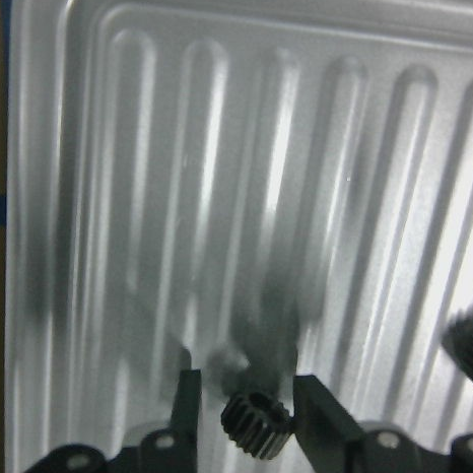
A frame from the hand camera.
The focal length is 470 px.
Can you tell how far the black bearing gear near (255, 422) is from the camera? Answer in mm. Approx. 142 millimeters.
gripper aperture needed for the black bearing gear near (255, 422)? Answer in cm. Approx. 2.1 centimeters.
